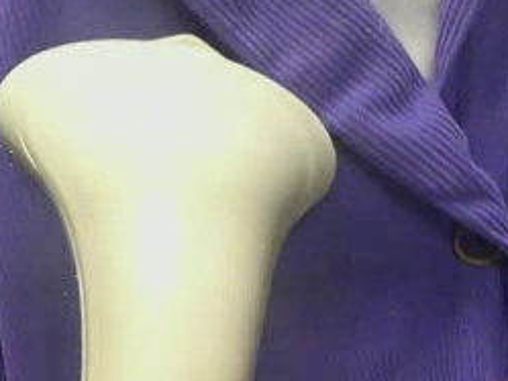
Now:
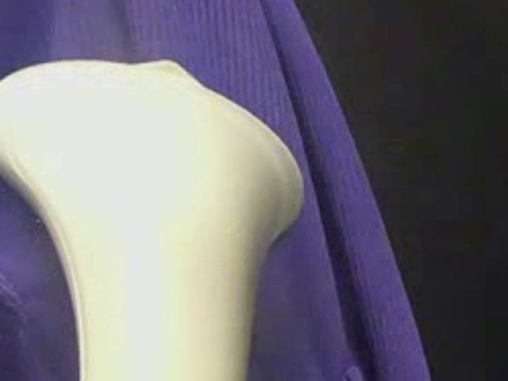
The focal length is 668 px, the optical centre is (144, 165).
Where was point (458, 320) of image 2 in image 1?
out of view
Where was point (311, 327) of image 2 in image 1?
out of view
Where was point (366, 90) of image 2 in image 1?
out of view
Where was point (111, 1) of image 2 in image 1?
out of view
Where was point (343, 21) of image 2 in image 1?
out of view
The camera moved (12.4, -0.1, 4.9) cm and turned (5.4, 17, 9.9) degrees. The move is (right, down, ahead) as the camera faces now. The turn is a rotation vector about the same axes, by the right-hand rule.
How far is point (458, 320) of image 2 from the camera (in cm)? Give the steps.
In image 1: out of view, so can't triangulate
Depth ≈ 71.9 cm
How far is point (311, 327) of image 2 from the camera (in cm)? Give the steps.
In image 1: out of view, so can't triangulate
Depth ≈ 22.6 cm
